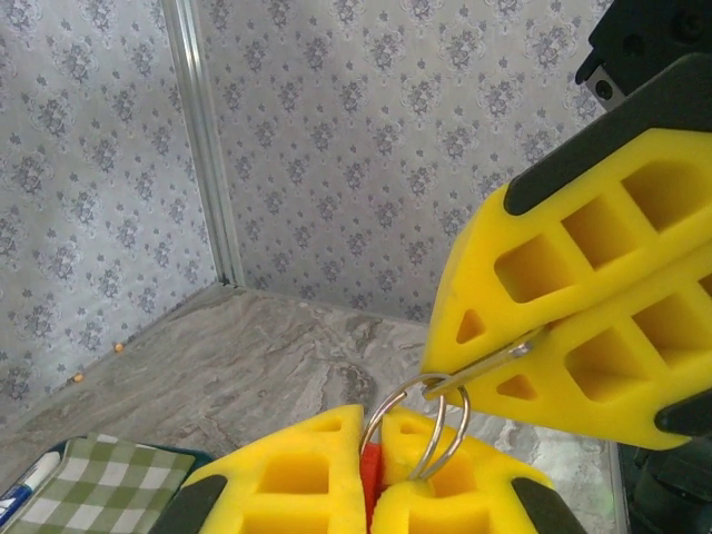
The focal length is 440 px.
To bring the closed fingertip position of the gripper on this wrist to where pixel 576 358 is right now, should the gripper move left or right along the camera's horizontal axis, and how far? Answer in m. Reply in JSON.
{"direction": "right", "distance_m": 0.038}

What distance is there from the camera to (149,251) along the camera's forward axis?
0.774 metres

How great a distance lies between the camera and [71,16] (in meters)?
0.593

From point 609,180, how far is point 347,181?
0.717m

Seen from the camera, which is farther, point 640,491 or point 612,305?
point 640,491

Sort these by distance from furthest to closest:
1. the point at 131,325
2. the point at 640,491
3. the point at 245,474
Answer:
the point at 131,325
the point at 640,491
the point at 245,474

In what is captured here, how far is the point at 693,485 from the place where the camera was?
35.0 cm

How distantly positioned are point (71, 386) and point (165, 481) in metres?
0.277

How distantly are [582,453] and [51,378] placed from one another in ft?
2.399

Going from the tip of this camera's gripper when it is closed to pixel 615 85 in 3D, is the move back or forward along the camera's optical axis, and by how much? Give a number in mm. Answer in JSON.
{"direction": "forward", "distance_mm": 22}

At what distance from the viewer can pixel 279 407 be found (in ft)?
1.916

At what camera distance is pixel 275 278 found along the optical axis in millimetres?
936

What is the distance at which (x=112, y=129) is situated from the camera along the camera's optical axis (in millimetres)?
674

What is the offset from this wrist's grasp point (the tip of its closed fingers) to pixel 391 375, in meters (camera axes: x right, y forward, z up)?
(0.042, 0.541, -0.121)

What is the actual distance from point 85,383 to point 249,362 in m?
0.241

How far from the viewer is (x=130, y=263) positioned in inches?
29.23

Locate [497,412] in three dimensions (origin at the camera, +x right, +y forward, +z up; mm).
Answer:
(25, 78, -26)

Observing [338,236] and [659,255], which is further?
[338,236]

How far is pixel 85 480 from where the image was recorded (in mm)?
481

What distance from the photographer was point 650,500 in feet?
1.291

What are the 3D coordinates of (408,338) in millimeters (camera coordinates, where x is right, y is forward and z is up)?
(77, 711, -115)

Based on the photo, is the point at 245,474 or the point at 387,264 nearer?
the point at 245,474

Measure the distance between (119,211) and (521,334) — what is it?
30.19 inches

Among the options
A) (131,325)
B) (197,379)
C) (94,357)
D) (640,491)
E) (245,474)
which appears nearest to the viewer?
(245,474)

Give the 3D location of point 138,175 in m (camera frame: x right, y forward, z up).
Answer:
(-0.375, 0.728, 0.155)

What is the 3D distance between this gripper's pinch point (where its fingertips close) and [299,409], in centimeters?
51.6

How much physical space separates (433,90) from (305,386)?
473 millimetres
